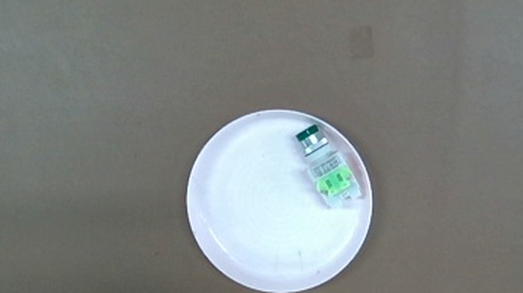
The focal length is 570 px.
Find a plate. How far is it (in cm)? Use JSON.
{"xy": [263, 225], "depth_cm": 58.1}
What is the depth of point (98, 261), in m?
0.592
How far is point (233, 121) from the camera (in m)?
0.551
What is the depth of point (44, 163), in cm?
57.7
